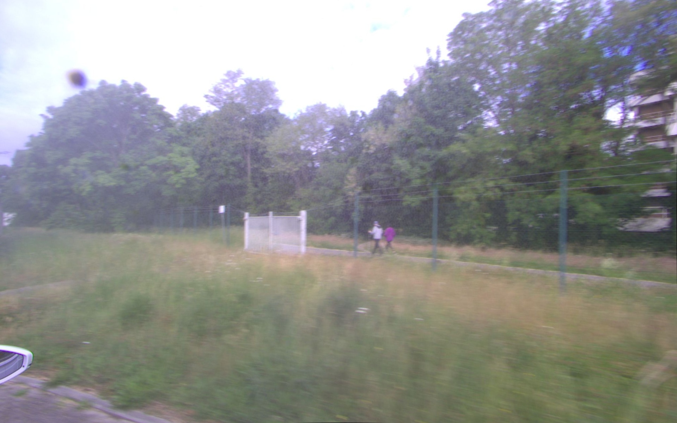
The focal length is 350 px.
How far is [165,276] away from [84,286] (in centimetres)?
124

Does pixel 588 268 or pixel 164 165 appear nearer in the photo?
pixel 588 268

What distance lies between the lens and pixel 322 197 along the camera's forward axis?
3133cm

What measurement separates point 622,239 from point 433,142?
33.8ft

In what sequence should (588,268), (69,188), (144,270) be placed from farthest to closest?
(69,188) → (588,268) → (144,270)

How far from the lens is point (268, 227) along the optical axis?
635 inches

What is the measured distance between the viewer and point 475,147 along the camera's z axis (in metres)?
16.8

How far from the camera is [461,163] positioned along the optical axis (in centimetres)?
1802

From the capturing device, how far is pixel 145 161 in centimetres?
3123

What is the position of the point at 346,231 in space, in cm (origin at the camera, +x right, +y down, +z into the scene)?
(64, 117, 3106)

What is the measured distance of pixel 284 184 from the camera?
37783mm

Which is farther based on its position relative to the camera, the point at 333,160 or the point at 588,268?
the point at 333,160

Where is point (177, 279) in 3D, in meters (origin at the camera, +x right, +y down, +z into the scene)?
(-3.00, 1.09, 6.45)

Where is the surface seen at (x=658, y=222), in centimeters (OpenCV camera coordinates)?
(2314, 30, 2507)

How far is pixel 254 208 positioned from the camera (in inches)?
1800

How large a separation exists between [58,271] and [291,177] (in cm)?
2922

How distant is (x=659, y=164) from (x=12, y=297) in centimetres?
1965

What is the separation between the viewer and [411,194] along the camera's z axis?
2142 cm

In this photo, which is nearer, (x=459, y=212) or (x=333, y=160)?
(x=459, y=212)

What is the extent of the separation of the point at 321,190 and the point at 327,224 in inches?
318

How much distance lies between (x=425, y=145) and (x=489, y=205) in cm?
593

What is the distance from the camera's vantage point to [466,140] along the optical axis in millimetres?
18593

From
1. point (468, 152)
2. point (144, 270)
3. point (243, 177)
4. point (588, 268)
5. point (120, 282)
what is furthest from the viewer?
point (243, 177)
